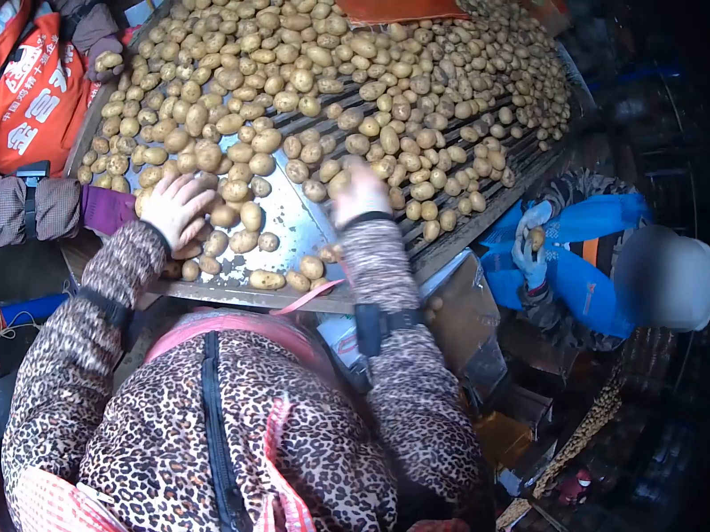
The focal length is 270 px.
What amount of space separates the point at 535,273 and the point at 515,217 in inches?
8.68

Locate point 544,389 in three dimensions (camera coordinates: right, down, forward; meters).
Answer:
(1.341, 0.834, 1.410)

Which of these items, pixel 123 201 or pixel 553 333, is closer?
pixel 123 201

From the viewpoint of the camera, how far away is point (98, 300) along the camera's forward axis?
0.707 feet

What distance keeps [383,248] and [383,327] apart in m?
0.106

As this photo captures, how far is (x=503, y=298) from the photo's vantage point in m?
0.813

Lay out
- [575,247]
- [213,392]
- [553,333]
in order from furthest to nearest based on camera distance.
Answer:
[553,333]
[575,247]
[213,392]

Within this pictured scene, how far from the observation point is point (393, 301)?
14.02 inches

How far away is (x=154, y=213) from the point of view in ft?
1.066

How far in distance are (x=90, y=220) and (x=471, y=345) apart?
2.897 feet

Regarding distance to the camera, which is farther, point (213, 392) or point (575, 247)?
point (575, 247)

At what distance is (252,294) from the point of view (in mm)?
445

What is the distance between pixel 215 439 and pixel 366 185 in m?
0.361

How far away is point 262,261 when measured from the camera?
49.5cm

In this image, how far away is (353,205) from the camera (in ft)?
1.284

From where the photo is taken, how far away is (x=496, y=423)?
1.293 metres

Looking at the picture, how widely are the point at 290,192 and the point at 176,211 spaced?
0.227 meters

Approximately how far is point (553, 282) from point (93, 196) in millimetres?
986

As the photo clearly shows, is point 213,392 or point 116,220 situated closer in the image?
point 213,392

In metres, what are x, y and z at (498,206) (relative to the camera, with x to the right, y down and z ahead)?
(0.378, -0.153, 0.631)

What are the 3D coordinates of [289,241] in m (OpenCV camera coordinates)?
(-0.126, -0.048, 0.513)

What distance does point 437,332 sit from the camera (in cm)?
79.9

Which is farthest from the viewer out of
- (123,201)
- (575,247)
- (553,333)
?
(553,333)
